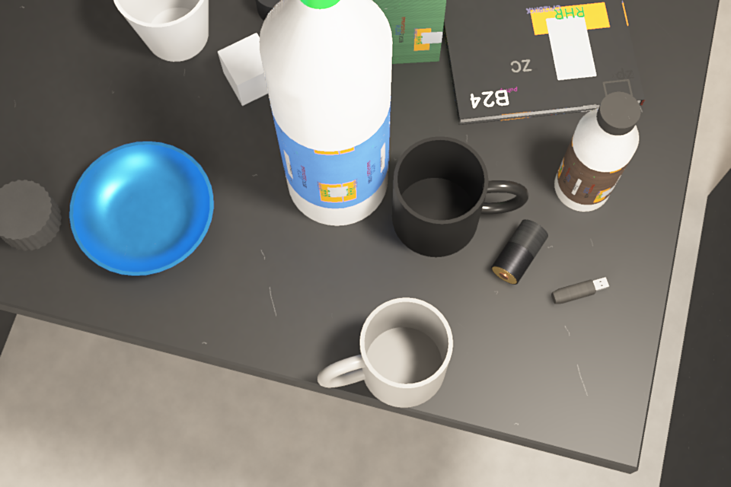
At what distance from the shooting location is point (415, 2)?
32.89 inches

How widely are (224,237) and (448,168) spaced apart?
0.661 feet

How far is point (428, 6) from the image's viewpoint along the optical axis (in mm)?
842

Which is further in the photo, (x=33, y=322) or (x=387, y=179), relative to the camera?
(x=33, y=322)

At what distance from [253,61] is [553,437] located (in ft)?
1.338

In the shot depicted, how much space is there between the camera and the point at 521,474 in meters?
1.518

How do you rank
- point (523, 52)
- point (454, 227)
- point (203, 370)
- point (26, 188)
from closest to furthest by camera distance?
point (454, 227) < point (26, 188) < point (523, 52) < point (203, 370)

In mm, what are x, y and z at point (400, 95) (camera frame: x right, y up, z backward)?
(32, 134, -919)

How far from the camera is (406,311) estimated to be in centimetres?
79.9

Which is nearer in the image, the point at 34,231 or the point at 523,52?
the point at 34,231

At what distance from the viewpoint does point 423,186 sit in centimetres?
88.6

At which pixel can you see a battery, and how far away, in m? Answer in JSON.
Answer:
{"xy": [519, 251], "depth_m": 0.842}

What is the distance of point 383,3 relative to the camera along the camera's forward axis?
834 millimetres

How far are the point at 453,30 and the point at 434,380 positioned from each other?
0.343m

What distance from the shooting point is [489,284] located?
0.860m

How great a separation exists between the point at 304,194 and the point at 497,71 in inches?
8.61

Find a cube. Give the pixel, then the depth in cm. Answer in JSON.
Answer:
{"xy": [244, 68], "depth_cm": 88.7}

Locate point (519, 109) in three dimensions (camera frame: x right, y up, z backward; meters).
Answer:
(0.136, 0.118, -0.900)

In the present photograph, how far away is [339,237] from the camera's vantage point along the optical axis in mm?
875
